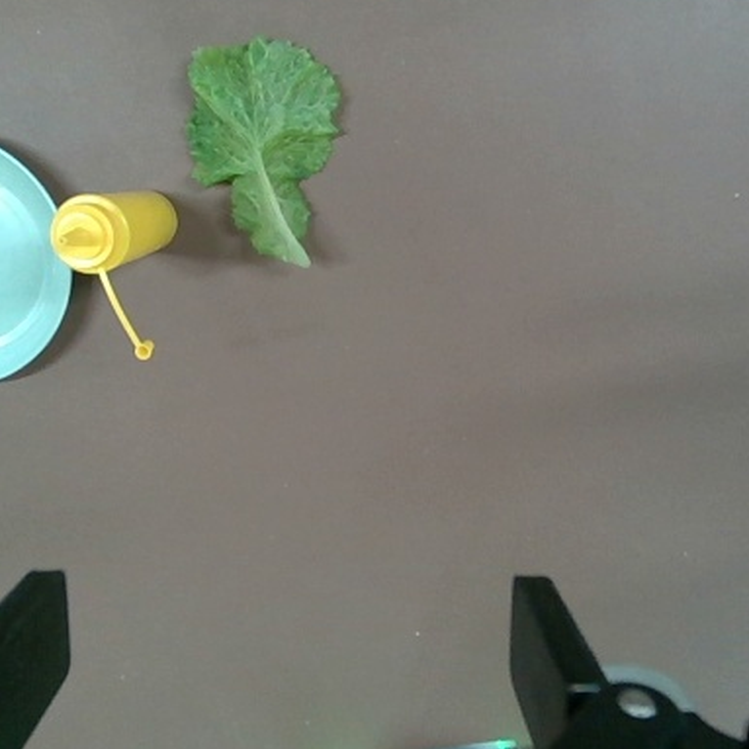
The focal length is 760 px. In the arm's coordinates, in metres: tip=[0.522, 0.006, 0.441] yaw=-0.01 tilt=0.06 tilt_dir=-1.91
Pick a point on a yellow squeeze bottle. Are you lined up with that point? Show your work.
Yellow squeeze bottle: pixel (100, 231)
Spot straight below the gripper: (338, 296)
Gap right in the picture ≈ -0.135 m
Gap up in the picture ≈ 0.062 m
Picture right, in the arm's axes = (cos(yaw), sin(yaw)) = (cos(-0.01), sin(-0.01)) = (1.000, -0.010)
Picture up, in the arm's axes = (-sin(yaw), cos(yaw)) = (0.010, 1.000)
Move = gap right × picture right + gap up × picture up = -0.135 × (1.000, -0.010) + 0.062 × (0.010, 1.000) = (-0.134, 0.063) m
Goal = tip + move = (0.522, 0.006) + (-0.134, 0.063) = (0.388, 0.069) m
Distance to move = √((-0.134)² + 0.063²) = 0.148 m
Lined up (within 0.02 m)? 0.148 ≥ 0.02, so no
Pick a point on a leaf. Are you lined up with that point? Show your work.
Leaf: pixel (261, 130)
Spot straight below the gripper: (338, 296)
Gap right in the picture ≈ -0.055 m
Gap up in the picture ≈ 0.127 m
Picture right, in the arm's axes = (cos(yaw), sin(yaw)) = (cos(-0.01), sin(-0.01)) = (1.000, -0.010)
Picture up, in the arm's axes = (-sin(yaw), cos(yaw)) = (0.010, 1.000)
Move = gap right × picture right + gap up × picture up = -0.055 × (1.000, -0.010) + 0.127 × (0.010, 1.000) = (-0.054, 0.128) m
Goal = tip + move = (0.522, 0.006) + (-0.054, 0.128) = (0.468, 0.134) m
Distance to move = √((-0.054)² + 0.128²) = 0.139 m
Lined up (within 0.02 m)? 0.139 ≥ 0.02, so no
